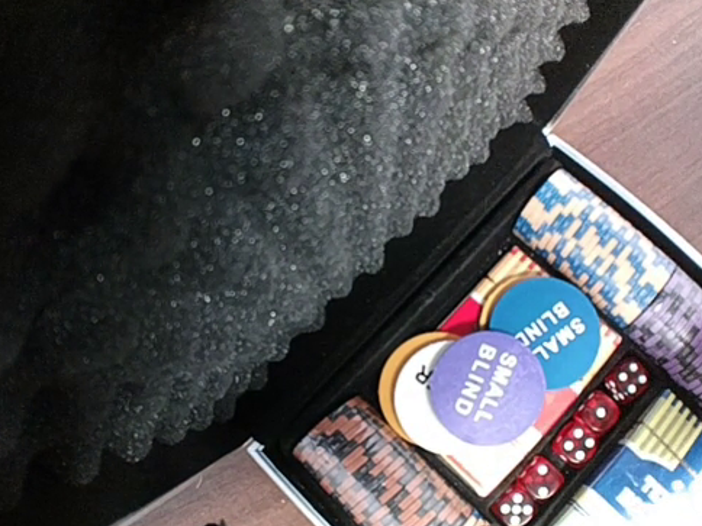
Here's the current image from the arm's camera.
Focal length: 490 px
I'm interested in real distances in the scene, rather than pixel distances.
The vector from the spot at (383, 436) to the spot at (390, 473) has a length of 0.6 inches.
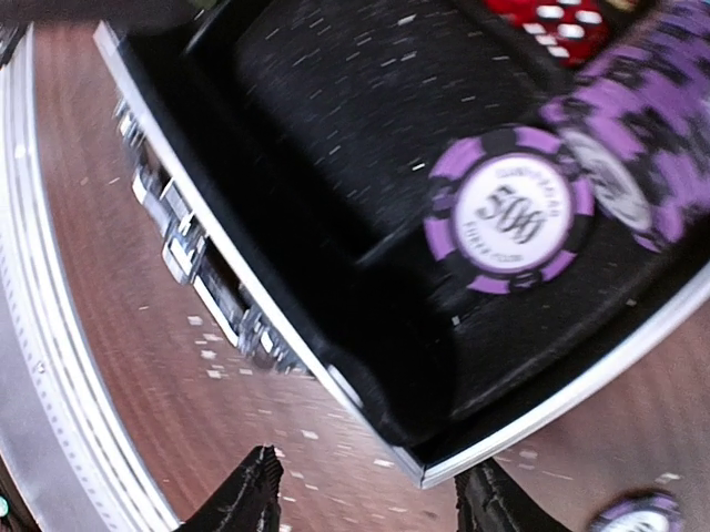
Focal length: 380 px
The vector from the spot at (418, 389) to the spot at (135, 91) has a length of 4.5 inches.
